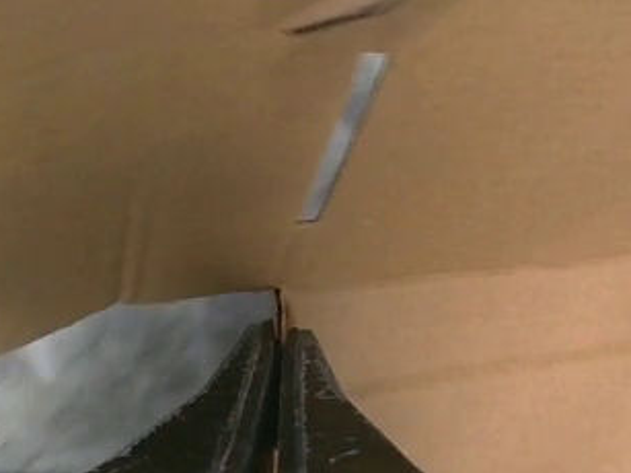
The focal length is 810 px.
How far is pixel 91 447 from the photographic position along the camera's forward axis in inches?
5.74

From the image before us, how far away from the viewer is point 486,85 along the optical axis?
117 mm

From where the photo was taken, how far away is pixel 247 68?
0.101 meters

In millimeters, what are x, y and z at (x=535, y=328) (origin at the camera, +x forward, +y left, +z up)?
(178, -49, -20)

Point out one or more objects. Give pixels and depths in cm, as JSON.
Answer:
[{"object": "sharp brown cardboard paper box", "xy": [545, 144], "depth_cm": 13.3}]

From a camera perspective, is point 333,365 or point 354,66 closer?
point 354,66

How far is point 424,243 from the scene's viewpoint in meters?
0.152

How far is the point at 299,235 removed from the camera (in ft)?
0.452

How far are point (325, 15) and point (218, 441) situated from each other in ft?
0.164

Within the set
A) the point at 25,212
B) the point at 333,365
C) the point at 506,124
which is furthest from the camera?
the point at 333,365

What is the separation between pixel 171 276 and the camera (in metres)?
0.137

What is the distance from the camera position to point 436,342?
0.556 ft

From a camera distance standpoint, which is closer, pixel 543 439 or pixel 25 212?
pixel 25 212

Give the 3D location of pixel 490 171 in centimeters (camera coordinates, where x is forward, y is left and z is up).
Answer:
(13.7, -3.0, 1.1)

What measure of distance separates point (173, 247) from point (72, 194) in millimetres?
26

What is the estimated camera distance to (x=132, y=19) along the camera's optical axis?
8.7 centimetres

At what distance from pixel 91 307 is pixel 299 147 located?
1.83 inches

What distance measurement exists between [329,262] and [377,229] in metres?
0.012
